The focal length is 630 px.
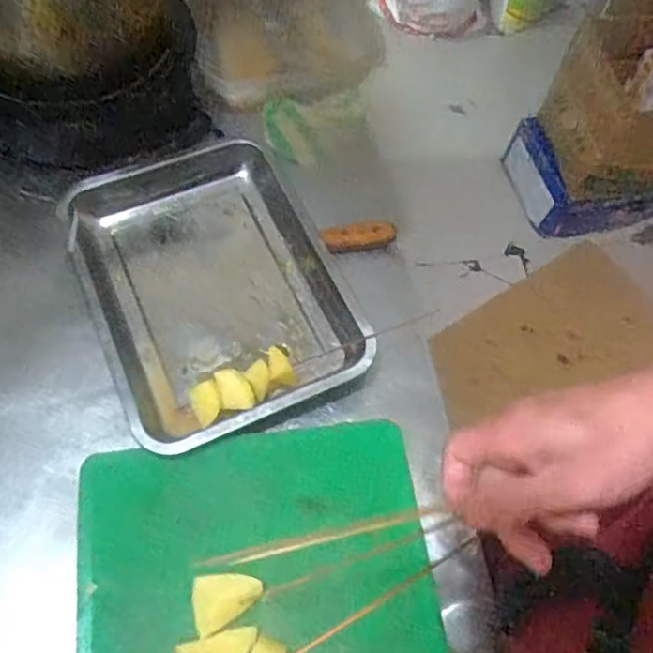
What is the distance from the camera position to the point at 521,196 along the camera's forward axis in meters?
2.08

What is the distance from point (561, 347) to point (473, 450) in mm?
1581

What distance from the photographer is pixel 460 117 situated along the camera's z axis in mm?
2178

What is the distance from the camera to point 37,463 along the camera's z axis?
0.64m

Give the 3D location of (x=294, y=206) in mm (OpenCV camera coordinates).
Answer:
(-41, -150, 784)

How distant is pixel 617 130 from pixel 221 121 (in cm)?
119.4

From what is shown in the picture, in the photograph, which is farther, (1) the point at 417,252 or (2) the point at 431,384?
(1) the point at 417,252

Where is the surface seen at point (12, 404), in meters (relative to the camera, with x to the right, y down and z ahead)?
(-0.330, 0.082, 0.658)

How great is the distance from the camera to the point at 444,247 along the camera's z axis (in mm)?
1853

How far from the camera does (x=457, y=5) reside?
2299mm

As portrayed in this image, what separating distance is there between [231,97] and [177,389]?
0.43 metres

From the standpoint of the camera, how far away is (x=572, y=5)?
7.688 feet

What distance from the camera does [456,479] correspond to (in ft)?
1.27

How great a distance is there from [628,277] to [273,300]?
158.7cm

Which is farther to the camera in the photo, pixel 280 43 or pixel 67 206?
pixel 280 43

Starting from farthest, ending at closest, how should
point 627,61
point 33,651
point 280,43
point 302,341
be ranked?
point 627,61 → point 280,43 → point 302,341 → point 33,651

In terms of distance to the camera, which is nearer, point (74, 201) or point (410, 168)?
point (74, 201)

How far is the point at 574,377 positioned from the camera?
1.80 metres

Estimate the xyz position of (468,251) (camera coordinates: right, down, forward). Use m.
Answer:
(0.424, -0.223, 1.869)

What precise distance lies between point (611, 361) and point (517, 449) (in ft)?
5.39

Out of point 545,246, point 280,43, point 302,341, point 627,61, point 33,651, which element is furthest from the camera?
point 545,246

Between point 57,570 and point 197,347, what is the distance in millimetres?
264

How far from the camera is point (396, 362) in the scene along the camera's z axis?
2.444ft
